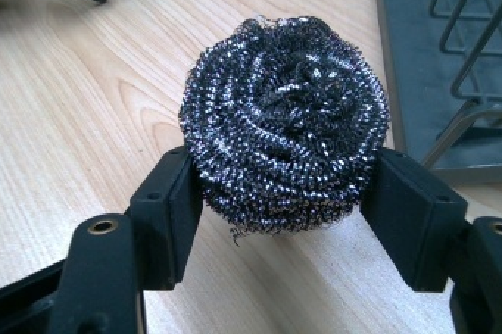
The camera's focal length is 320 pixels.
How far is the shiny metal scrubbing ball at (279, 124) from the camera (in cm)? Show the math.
True size ≈ 5.7 cm
Edges: (190, 154), (382, 90)
Apparent size = √((382 − 190)² + (154 − 90)²) = 202 px
Distance from the camera = focal length × true size ÷ apparent size = 320 × 5.7 ÷ 202 = 9.0 cm
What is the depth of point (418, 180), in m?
0.077
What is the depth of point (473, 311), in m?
0.063
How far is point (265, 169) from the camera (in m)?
0.083
